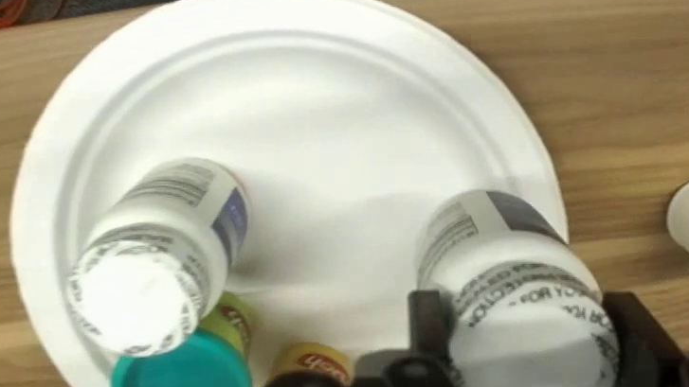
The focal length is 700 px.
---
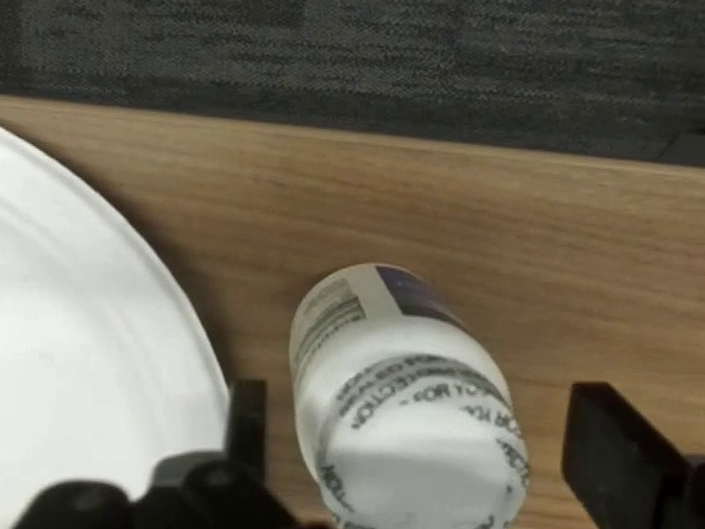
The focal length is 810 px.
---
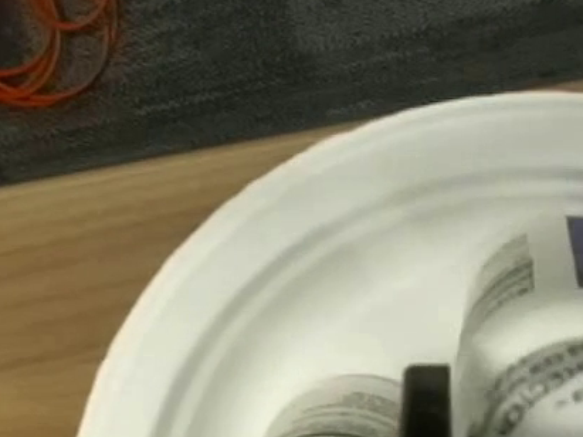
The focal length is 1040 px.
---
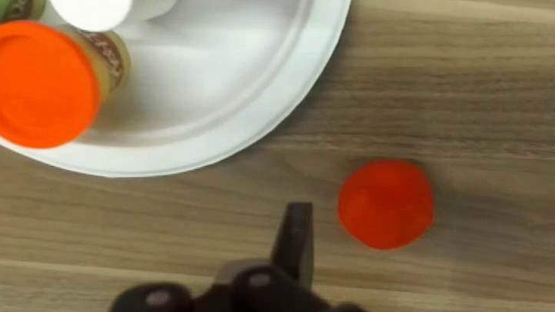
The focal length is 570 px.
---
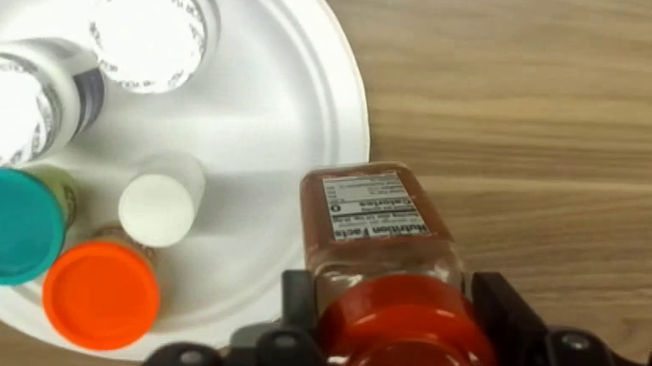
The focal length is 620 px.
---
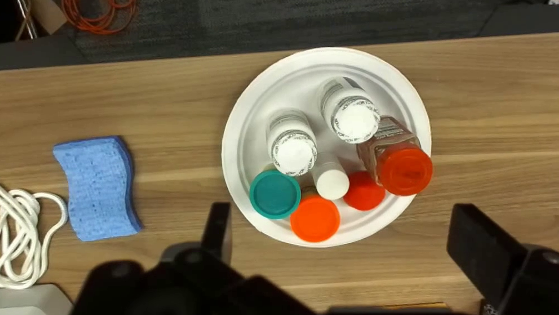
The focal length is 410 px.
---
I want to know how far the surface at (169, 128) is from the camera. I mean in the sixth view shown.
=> 429 mm
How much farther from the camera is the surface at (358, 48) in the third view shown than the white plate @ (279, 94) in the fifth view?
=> 997 mm
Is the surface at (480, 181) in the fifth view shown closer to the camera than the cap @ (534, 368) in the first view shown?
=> no
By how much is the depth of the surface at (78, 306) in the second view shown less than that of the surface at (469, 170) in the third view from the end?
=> 65 mm
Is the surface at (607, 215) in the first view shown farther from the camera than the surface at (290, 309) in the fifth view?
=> yes
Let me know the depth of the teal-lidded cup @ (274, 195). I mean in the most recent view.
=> 404 mm
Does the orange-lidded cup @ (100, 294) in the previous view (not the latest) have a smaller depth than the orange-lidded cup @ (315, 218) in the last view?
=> yes
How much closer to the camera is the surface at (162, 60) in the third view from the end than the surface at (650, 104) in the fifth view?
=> 53 mm
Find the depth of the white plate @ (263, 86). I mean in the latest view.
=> 397 mm
